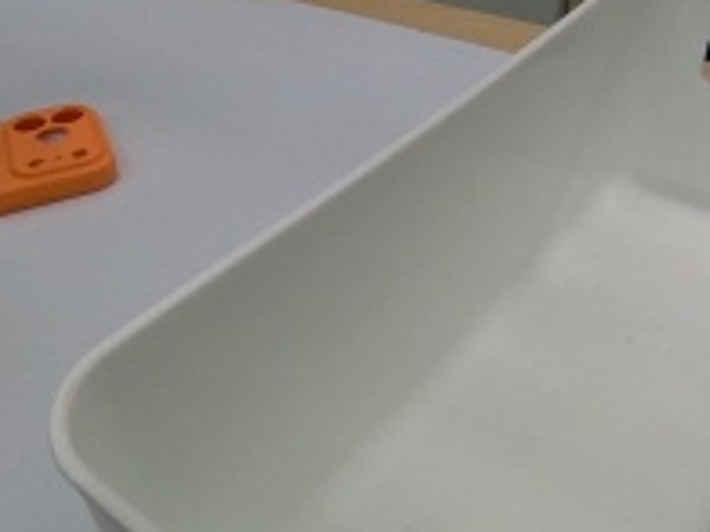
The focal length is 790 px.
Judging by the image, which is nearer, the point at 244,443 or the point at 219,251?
the point at 244,443

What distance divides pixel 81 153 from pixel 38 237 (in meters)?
0.052

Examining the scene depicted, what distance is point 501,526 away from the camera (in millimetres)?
214

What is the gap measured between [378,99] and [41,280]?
0.202 m

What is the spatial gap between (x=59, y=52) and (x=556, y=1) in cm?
123.9

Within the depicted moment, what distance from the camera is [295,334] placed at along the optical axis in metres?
0.181

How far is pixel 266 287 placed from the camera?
0.543 feet

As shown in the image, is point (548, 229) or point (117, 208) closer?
point (548, 229)

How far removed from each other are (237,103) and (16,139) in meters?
0.117

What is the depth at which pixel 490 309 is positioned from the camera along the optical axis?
0.899 feet

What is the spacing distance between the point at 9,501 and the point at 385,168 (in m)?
0.146

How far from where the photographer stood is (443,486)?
224 mm

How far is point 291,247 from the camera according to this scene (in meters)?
0.167

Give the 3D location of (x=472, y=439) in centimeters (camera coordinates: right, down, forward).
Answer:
(3.4, 5.1, 23.7)

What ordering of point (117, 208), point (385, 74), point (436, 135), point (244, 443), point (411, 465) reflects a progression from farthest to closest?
point (385, 74), point (117, 208), point (411, 465), point (436, 135), point (244, 443)

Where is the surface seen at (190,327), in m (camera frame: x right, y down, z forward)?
(-0.032, 0.012, 0.150)

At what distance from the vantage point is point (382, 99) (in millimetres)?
420

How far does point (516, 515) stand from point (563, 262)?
0.113 metres

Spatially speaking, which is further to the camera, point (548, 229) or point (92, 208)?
point (92, 208)

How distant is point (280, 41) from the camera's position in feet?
1.605

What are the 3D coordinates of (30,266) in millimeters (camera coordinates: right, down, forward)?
(-133, 0, 312)

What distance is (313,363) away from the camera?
19.2 centimetres

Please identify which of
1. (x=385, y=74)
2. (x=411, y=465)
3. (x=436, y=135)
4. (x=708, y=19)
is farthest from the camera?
(x=385, y=74)
